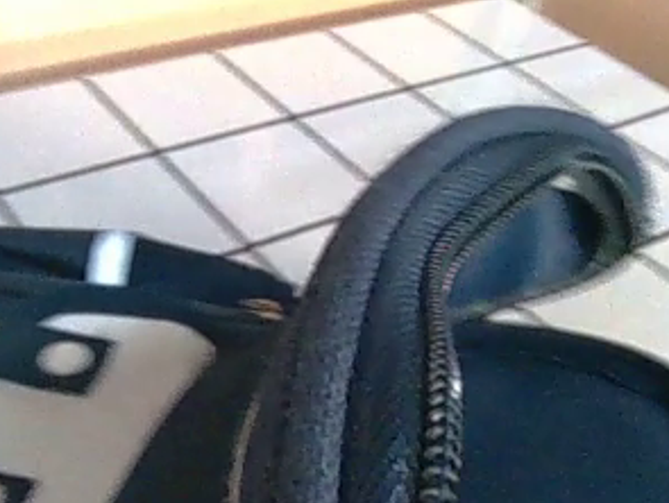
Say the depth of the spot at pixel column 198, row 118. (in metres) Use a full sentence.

The camera is separated from the spot at pixel column 198, row 118 by 0.569 m.

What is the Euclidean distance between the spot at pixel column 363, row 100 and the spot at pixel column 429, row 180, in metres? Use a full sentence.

Between the spot at pixel column 363, row 100 and the spot at pixel column 429, row 180, the distance is 0.533 m.

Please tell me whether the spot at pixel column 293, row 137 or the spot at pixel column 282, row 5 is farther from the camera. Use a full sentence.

Between the spot at pixel column 293, row 137 and the spot at pixel column 282, row 5, the object deeper in the scene is the spot at pixel column 282, row 5.

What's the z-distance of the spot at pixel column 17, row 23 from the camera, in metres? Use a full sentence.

Looking through the camera, the spot at pixel column 17, row 23 is about 0.581 m away.

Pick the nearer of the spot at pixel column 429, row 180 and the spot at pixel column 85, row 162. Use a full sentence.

Of the two, the spot at pixel column 429, row 180 and the spot at pixel column 85, row 162, the one nearest the camera is the spot at pixel column 429, row 180.

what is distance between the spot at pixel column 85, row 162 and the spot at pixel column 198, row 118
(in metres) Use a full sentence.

The estimated distance from the spot at pixel column 198, row 118 to the spot at pixel column 85, row 162 is 0.087 m.

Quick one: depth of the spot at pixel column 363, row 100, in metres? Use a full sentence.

The spot at pixel column 363, row 100 lies at roughly 0.621 m from the camera.

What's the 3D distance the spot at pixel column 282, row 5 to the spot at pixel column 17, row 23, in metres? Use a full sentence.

As the crow flies, the spot at pixel column 282, row 5 to the spot at pixel column 17, row 23 is 0.215 m.

